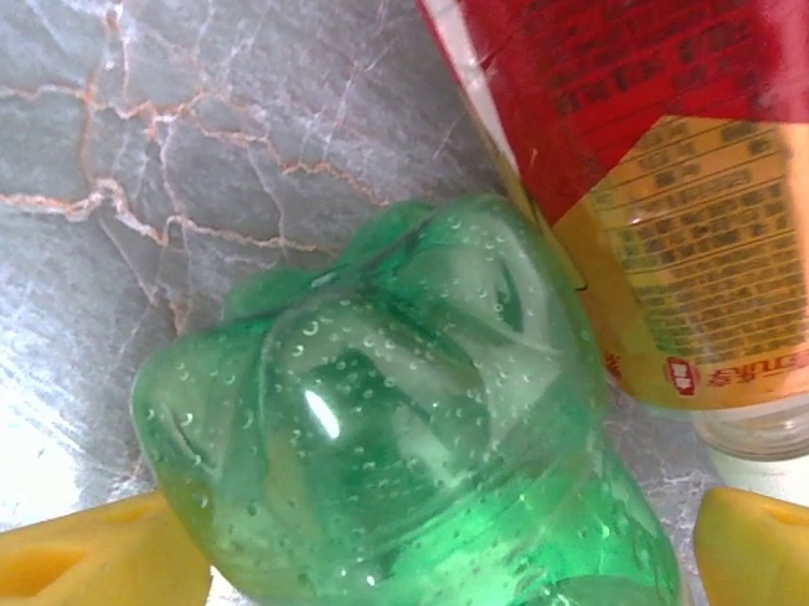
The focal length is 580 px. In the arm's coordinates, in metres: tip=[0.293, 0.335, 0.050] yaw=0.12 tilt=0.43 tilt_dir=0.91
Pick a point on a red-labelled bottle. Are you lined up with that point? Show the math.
Red-labelled bottle: at (671, 143)
Where the gripper would land: (458, 514)
Error right in the picture ≈ 0.020 m
Error up in the picture ≈ 0.058 m
Picture right, in the arm's axes = (cos(yaw), sin(yaw)) = (cos(0.12), sin(0.12)) = (0.993, 0.120)
Picture up, in the arm's axes = (-sin(yaw), cos(yaw)) = (-0.120, 0.993)
Move = error right * picture right + error up * picture up = 0.020 * (0.993, 0.120) + 0.058 * (-0.120, 0.993) = (0.013, 0.060) m
Target = tip + move = (0.293, 0.335) + (0.013, 0.060) = (0.306, 0.395) m
Length of the move = sqrt(0.013^2 + 0.060^2) = 0.061 m
Lined up (within 0.02 m)? 0.061 >= 0.02, so no
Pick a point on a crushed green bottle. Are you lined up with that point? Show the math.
Crushed green bottle: at (407, 495)
Where the gripper would land: (458, 514)
Error right in the picture ≈ -0.014 m
Error up in the picture ≈ 0.018 m
Picture right, in the arm's axes = (cos(yaw), sin(yaw)) = (cos(0.12), sin(0.12)) = (0.993, 0.120)
Picture up, in the arm's axes = (-sin(yaw), cos(yaw)) = (-0.120, 0.993)
Move = error right * picture right + error up * picture up = -0.014 * (0.993, 0.120) + 0.018 * (-0.120, 0.993) = (-0.016, 0.016) m
Target = tip + move = (0.293, 0.335) + (-0.016, 0.016) = (0.277, 0.351) m
Length of the move = sqrt((-0.016)^2 + 0.016^2) = 0.023 m
Lined up (within 0.02 m)? 0.023 >= 0.02, so no
